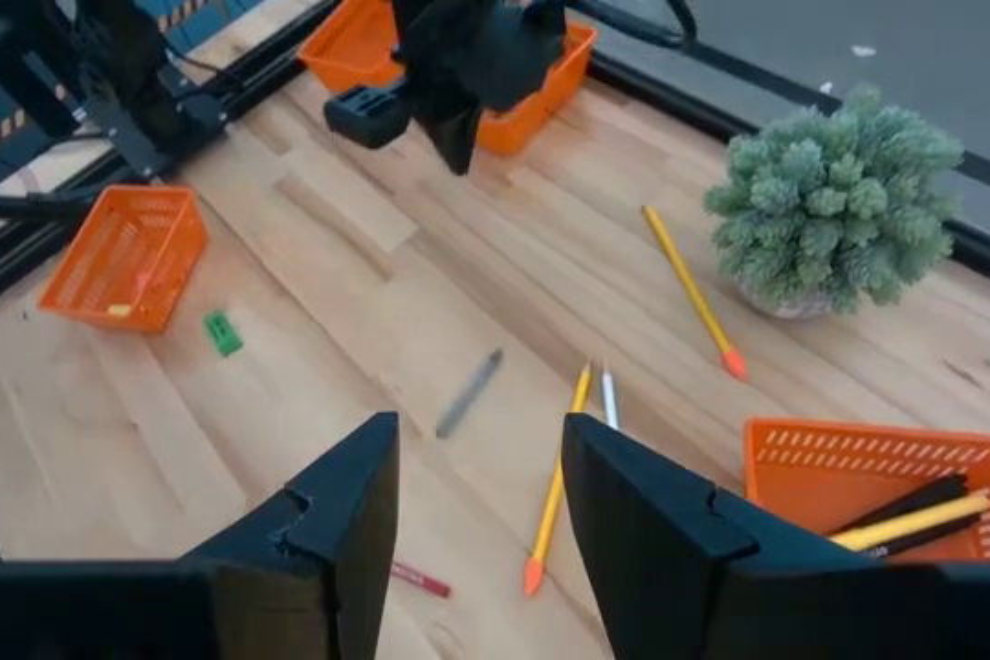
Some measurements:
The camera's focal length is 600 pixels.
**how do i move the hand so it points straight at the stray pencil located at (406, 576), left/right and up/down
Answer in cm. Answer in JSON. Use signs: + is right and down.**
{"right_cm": -2.9, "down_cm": 25.5}

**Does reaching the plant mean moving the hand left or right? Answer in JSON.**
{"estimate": "right"}

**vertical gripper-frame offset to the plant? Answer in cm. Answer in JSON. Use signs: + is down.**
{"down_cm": -0.5}

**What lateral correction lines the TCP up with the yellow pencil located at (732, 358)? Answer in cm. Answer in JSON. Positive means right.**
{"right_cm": 21.5}

